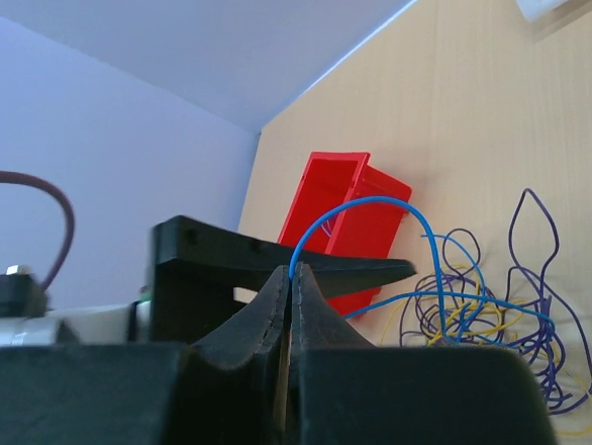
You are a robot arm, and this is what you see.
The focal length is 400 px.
From the viewpoint of this photo, pixel x=336, y=319 is 9.3 cm away.
Between pixel x=537, y=315 and pixel x=240, y=71, the distance is 67.8 cm.
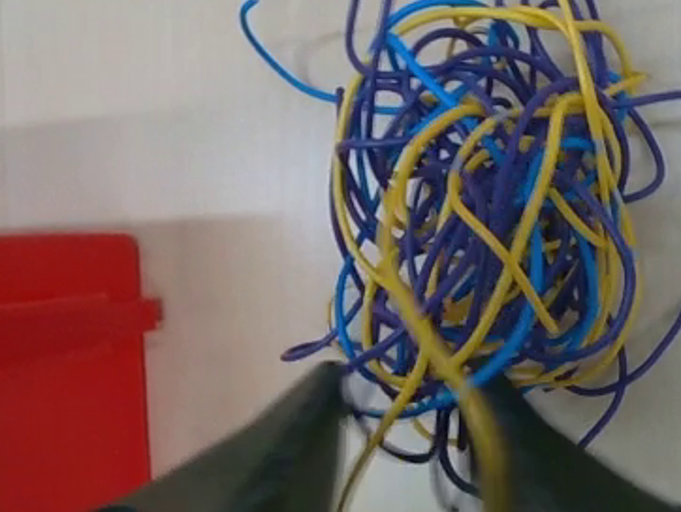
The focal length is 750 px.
From the viewpoint of this photo, pixel x=211, y=334 is 23.7 cm away.
Between pixel x=219, y=394 and pixel x=431, y=480, the distance is 7.3 cm.
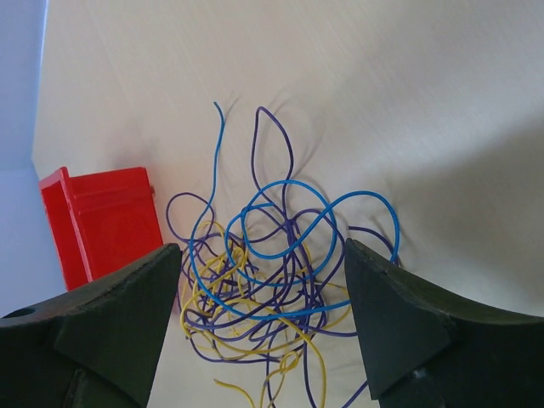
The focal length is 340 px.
From the viewpoint of this photo, pixel x=28, y=320 is 6.7 cm away.
Between pixel x=269, y=172 and pixel x=28, y=320, the distance is 16.8 cm.
